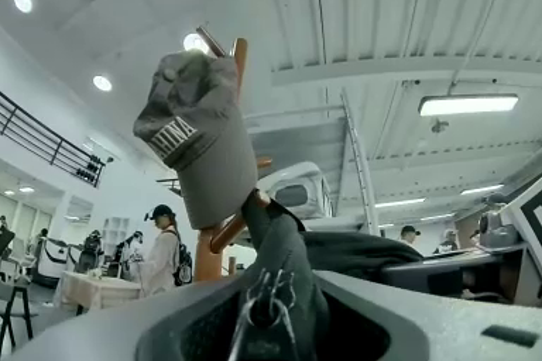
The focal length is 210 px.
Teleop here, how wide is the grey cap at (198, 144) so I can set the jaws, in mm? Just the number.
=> 107
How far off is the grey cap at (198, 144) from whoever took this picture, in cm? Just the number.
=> 21.5
